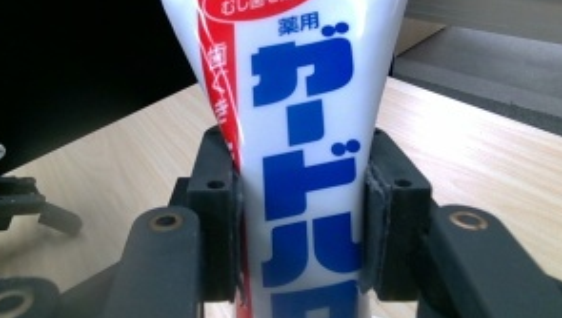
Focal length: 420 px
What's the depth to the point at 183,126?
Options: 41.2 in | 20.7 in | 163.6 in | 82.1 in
20.7 in
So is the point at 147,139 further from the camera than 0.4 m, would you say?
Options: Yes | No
Yes
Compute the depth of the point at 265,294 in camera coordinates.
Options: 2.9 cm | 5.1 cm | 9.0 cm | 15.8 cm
9.0 cm
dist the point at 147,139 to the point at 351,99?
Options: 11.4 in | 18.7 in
18.7 in
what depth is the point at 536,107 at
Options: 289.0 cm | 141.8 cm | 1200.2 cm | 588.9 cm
141.8 cm
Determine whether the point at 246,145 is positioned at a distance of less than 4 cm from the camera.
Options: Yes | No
No
